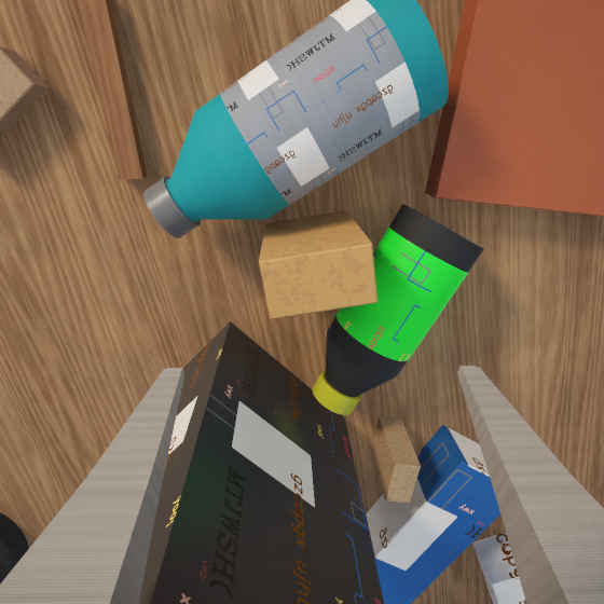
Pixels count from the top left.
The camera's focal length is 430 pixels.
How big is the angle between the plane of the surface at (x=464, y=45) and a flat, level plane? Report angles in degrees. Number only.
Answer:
89
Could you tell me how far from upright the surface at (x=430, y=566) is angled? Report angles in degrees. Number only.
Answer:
90
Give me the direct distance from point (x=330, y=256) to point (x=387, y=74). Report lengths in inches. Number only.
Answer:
3.2
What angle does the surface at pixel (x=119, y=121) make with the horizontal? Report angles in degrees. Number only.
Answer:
0
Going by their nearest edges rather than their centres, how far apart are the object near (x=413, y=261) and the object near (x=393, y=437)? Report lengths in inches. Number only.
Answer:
1.4
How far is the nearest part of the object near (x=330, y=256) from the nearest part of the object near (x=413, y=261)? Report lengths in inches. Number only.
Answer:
0.2
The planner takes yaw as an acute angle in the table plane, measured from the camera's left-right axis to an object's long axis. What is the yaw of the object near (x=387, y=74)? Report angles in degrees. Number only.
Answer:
32
